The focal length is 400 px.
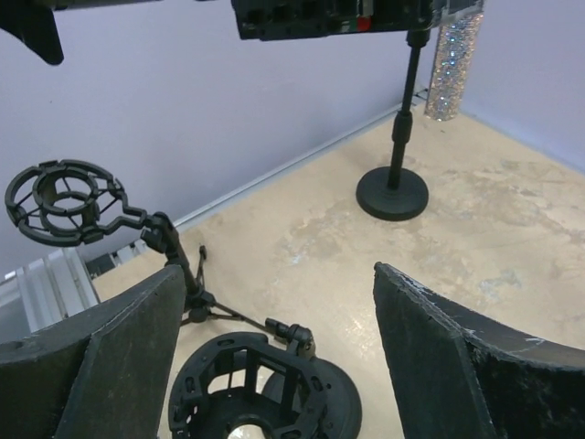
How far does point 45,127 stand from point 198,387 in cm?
40.6

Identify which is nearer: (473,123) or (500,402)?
(500,402)

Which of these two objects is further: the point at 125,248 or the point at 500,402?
the point at 125,248

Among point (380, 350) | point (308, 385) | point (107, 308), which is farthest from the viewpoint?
point (380, 350)

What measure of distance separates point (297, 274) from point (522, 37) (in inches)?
20.55

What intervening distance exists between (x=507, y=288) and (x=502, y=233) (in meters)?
0.09

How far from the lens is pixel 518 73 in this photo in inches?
26.53

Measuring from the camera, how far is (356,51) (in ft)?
2.32

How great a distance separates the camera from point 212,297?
472 millimetres

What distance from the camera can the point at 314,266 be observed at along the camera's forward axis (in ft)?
1.81

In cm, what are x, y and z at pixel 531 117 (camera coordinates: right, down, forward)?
(40.9, -17.4, 69.0)

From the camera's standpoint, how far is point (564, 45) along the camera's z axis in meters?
0.60

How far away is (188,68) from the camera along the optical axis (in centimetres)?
54.3

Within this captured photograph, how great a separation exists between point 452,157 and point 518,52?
0.645 feet

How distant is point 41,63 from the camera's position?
43.9 centimetres

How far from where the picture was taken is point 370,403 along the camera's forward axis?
1.399 feet

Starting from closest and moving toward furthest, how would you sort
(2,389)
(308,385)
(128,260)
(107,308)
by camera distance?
(2,389) → (107,308) → (308,385) → (128,260)

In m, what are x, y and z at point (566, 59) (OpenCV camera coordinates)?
(0.411, -0.239, 0.606)

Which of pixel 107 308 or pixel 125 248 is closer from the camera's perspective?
pixel 107 308

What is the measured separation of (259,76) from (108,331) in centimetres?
58.6

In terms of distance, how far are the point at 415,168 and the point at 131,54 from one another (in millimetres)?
460

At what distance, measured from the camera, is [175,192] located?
2.124 ft

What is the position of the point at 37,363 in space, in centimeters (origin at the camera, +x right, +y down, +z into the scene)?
(-4.2, 2.4, 6.3)
